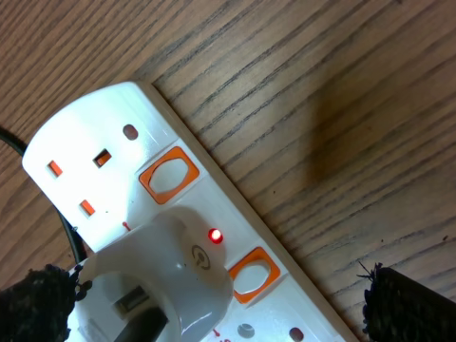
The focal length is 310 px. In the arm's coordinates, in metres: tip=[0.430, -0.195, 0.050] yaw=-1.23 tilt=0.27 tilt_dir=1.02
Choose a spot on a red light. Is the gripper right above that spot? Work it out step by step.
Red light: pixel (215, 236)
Going straight down, the gripper lands at: (238, 236)
Offset right in the image ≈ -0.009 m
Offset up in the image ≈ 0.000 m
Image right, in the arm's axes = (cos(yaw), sin(yaw)) = (cos(-1.23), sin(-1.23)) = (0.334, -0.942)
Image up, in the arm's axes = (-sin(yaw), cos(yaw)) = (0.942, 0.334)
Move = offset right × image right + offset up × image up = -0.009 × (0.334, -0.942) + 0.000 × (0.942, 0.334) = (-0.003, 0.008) m
Goal = tip + move = (0.430, -0.195) + (-0.003, 0.008) = (0.427, -0.187) m
Distance to move = √((-0.003)² + 0.008²) = 0.009 m
Lined up (within 0.02 m)? 0.009 < 0.02, so yes
